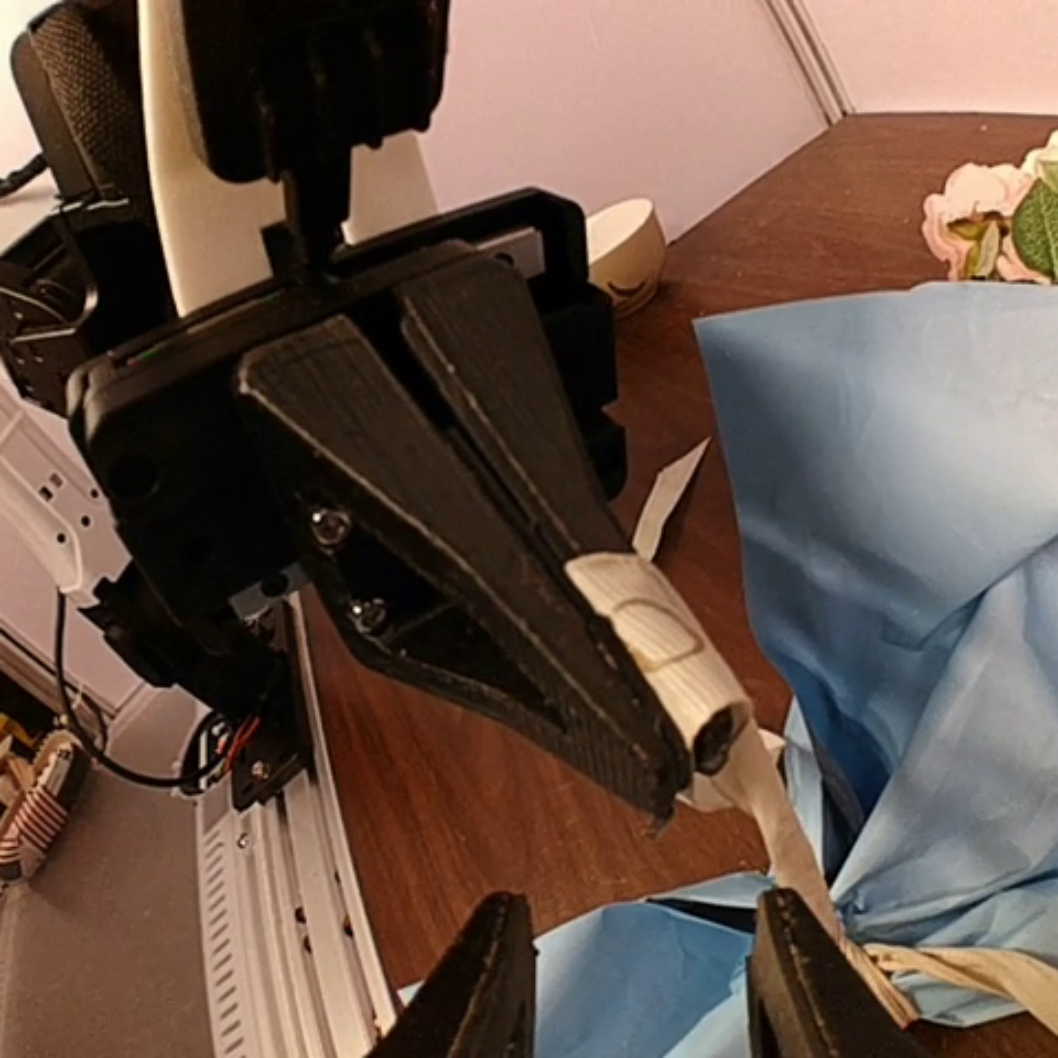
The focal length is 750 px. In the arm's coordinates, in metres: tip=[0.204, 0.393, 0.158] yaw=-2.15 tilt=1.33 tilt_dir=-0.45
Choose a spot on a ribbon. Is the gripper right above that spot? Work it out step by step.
Ribbon: at (640, 616)
Spot straight below the gripper: (885, 1046)
Offset right in the picture ≈ 0.019 m (measured in the arm's xy plane; from this camera angle, the point appears left of the landing spot)
Offset up in the picture ≈ 0.023 m
Picture right, in the arm's axes = (cos(yaw), sin(yaw)) = (cos(-2.15), sin(-2.15)) = (-0.547, -0.837)
Picture up, in the arm's axes = (-sin(yaw), cos(yaw)) = (0.837, -0.547)
Move = offset right · picture right + offset up · picture up = 0.019 · (-0.547, -0.837) + 0.023 · (0.837, -0.547) = (0.009, -0.028) m
New position = tip + move = (0.204, 0.393) + (0.009, -0.028) = (0.213, 0.365) m
Length of the move = √(0.009² + (-0.028)²) = 0.029 m
Lined up (within 0.02 m)? 0.029 ≥ 0.02, so no
